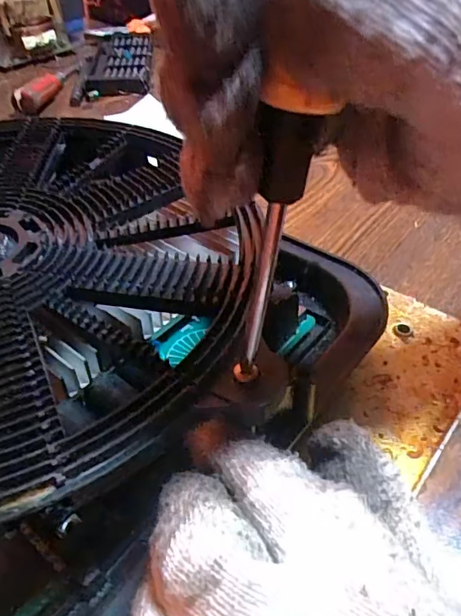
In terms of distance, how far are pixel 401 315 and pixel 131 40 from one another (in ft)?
1.587

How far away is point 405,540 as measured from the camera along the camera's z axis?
0.488 ft

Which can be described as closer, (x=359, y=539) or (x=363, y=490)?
(x=359, y=539)

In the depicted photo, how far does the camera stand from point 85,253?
0.685 feet

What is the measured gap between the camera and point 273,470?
145 millimetres

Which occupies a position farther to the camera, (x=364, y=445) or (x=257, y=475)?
(x=364, y=445)

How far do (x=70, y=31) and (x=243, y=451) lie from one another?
612 mm

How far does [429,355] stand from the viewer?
0.841ft

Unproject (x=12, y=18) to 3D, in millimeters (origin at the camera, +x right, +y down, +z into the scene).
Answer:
(-234, -310, 546)

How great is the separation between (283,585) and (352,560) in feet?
0.056

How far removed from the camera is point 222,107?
0.325 ft

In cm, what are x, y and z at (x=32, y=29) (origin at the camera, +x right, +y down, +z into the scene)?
(-21.3, -30.0, 55.0)

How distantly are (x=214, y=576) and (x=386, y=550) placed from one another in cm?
4.1

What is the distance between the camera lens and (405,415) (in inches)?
9.17

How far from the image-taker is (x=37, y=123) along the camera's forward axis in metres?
0.287

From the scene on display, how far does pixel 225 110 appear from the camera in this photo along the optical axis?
0.099 m

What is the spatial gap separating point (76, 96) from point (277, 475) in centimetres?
45.6

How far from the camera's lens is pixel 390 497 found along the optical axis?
0.516ft

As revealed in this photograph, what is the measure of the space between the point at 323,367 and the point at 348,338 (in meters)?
0.017

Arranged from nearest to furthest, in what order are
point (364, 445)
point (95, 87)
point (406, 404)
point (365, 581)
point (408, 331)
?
point (365, 581) → point (364, 445) → point (406, 404) → point (408, 331) → point (95, 87)

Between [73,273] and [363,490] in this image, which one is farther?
[73,273]

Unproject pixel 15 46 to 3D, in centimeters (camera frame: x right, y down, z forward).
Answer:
(-23.5, -28.5, 55.8)

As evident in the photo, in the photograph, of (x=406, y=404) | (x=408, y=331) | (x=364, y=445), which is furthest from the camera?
(x=408, y=331)
